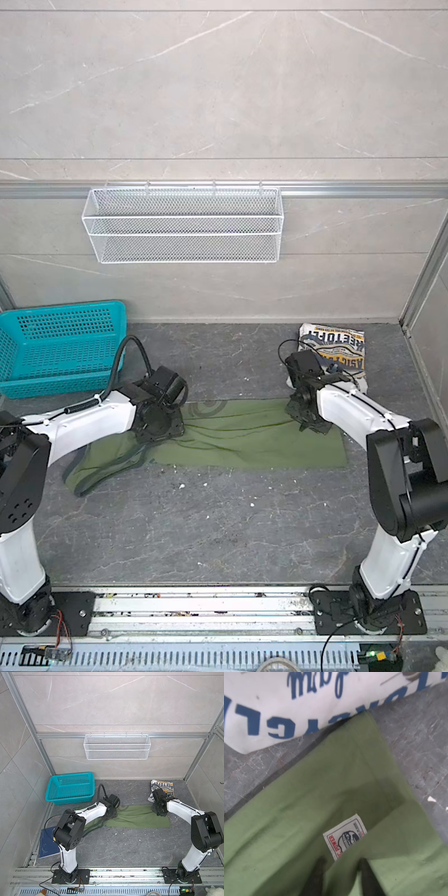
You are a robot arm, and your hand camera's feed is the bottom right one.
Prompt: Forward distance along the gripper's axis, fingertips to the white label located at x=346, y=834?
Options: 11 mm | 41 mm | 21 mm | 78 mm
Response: 41 mm

